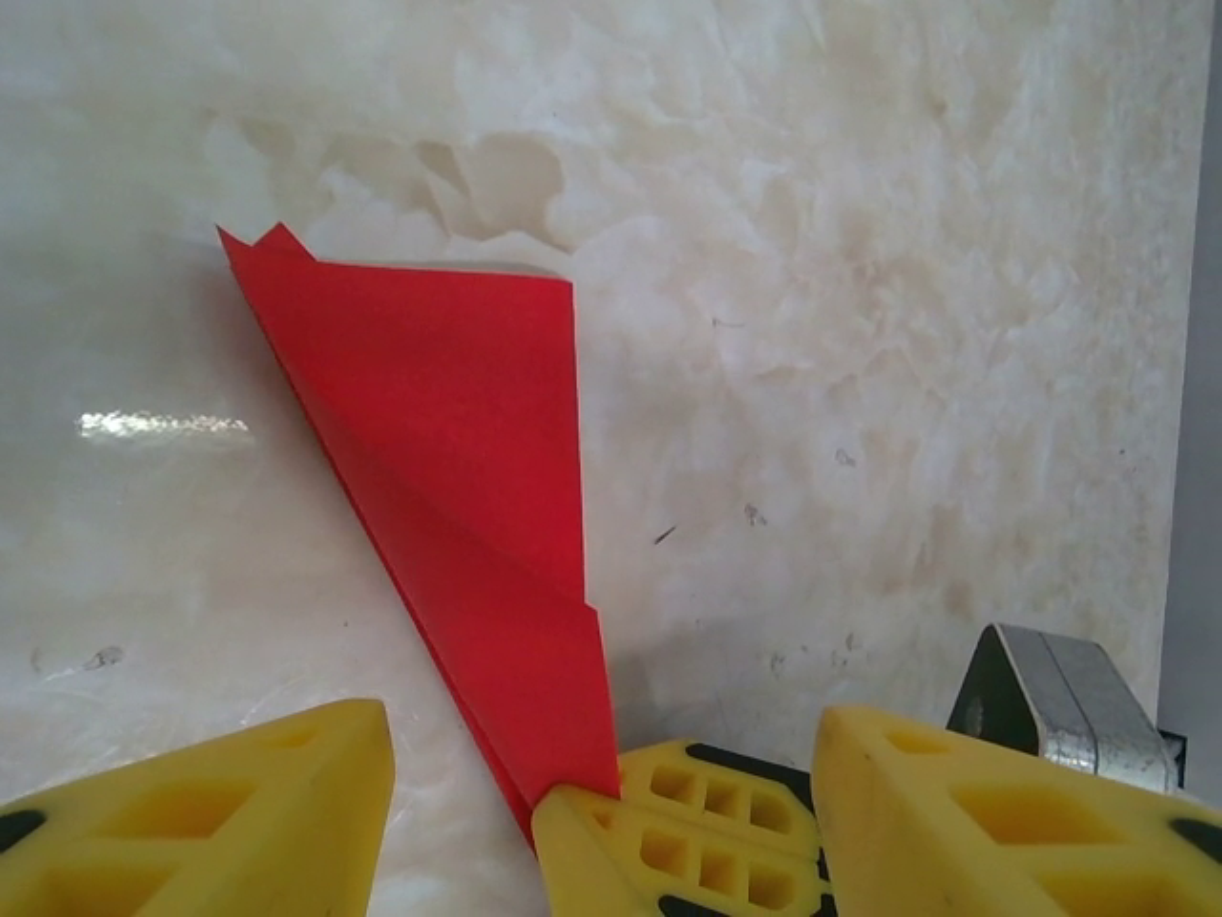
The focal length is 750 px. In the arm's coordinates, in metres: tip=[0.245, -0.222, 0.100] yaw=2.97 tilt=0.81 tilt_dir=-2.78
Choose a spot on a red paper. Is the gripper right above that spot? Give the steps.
Red paper: pixel (434, 377)
Spot straight below the gripper: (329, 604)
Error right in the picture ≈ 0.021 m
Error up in the picture ≈ 0.047 m
Picture right, in the arm's axes = (cos(yaw), sin(yaw)) = (cos(2.97), sin(2.97)) = (-0.985, 0.171)
Picture up, in the arm's axes = (-sin(yaw), cos(yaw)) = (-0.171, -0.985)
Move = error right × picture right + error up × picture up = 0.021 × (-0.985, 0.171) + 0.047 × (-0.171, -0.985) = (-0.029, -0.043) m
Goal = tip + move = (0.245, -0.222) + (-0.029, -0.043) = (0.216, -0.265) m
Distance to move = √((-0.029)² + (-0.043)²) = 0.052 m
Lined up (within 0.02 m)? 0.052 ≥ 0.02, so no
